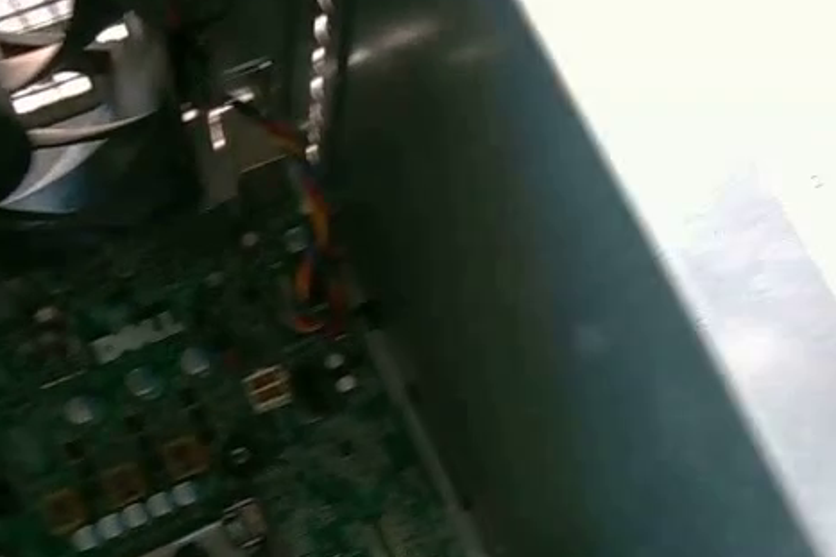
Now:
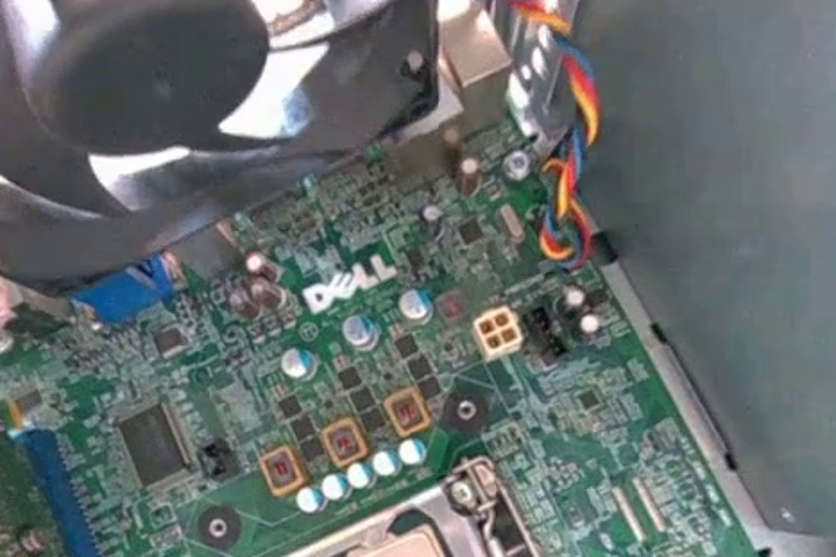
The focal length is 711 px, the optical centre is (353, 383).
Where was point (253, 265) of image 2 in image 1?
[43, 318]
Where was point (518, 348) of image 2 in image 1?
[286, 402]
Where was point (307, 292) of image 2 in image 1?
[96, 343]
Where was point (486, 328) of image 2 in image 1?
[256, 385]
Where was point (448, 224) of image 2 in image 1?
[231, 288]
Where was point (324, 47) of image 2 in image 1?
[98, 142]
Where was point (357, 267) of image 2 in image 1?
[146, 322]
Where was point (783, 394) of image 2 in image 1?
[484, 451]
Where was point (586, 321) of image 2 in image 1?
[342, 381]
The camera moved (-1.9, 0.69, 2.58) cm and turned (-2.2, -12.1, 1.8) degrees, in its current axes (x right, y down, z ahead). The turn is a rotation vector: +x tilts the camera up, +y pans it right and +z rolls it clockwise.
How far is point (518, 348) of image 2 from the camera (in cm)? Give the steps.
In image 1: (286, 402)
Lens distortion: small
Corrected for the turn = (286, 402) rotated by (2.2, 12.1, -1.8) degrees = (437, 374)
Shift in x = 437 − 518 = -81 px
Pixels from centre = 437 − 353 = 84 px
Depth = (focal length × move right − pixels from centre × move ahead) ÷ shift = (711 × (-1.9) − 84 × 2.58) ÷ (-81) = (-1350.9 − 216.72) ÷ (-81) = -1567.62 ÷ (-81) = 19.4 cm
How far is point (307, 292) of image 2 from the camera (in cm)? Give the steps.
In image 1: (96, 343)
Lens distortion: small
Corrected for the turn = (96, 343) rotated by (2.2, 12.1, -1.8) degrees = (254, 324)
Shift in x = 254 − 307 = -53 px
Pixels from centre = 254 − 353 = -99 px
Depth = (focal length × move right − pixels from centre × move ahead) ÷ shift = (711 × (-1.9) − (-99) × 2.58) ÷ (-53) = (-1350.9 − (-255.42)) ÷ (-53) = -1095.48 ÷ (-53) = 20.7 cm
